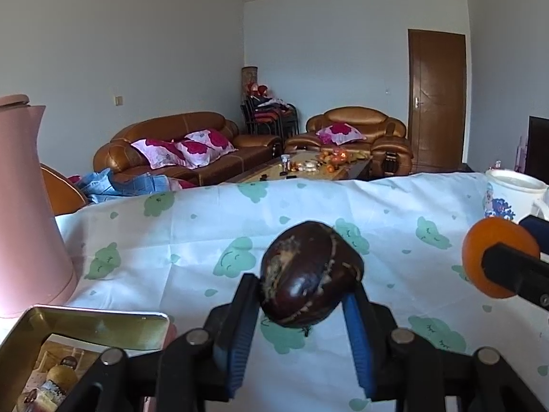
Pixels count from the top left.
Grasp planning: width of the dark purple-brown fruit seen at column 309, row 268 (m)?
0.040 m.
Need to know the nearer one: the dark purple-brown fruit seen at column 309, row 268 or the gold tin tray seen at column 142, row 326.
The dark purple-brown fruit.
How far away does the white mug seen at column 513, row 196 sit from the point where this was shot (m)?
0.306 m.
